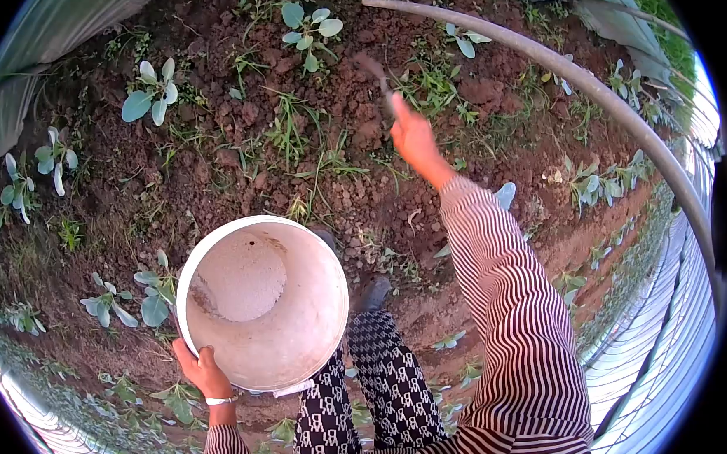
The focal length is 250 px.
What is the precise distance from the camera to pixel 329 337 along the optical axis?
1.528ft

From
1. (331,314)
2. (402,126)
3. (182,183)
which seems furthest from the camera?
(182,183)

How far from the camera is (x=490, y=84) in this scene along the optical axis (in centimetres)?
61.4

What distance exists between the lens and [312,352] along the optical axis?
45.3 cm

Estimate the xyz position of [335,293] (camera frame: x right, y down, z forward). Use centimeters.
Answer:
(-5.5, 13.3, 48.9)

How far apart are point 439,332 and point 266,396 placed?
1.010 m

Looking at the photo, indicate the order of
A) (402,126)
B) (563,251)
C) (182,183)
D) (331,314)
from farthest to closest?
(563,251) > (182,183) > (331,314) > (402,126)

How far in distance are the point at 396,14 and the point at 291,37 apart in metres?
0.291

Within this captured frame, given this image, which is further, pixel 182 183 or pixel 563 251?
pixel 563 251

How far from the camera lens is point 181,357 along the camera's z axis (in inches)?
10.73

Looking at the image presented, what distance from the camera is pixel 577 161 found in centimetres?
85.9

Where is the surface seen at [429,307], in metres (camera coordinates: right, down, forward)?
(0.289, 0.348, 1.025)

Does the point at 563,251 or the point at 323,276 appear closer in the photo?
the point at 323,276

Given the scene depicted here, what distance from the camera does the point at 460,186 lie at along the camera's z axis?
37.3 centimetres

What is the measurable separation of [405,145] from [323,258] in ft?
0.843

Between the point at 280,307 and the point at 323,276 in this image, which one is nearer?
the point at 323,276

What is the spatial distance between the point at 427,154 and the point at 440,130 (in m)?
0.384

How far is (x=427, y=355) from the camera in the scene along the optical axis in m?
1.293

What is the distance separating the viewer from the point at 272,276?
63.2 centimetres

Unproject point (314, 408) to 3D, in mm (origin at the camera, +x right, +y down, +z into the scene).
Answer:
(-76, 311, 343)

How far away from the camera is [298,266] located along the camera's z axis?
1.873 feet

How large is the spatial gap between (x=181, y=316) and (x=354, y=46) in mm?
669

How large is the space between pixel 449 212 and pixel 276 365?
43.2 centimetres
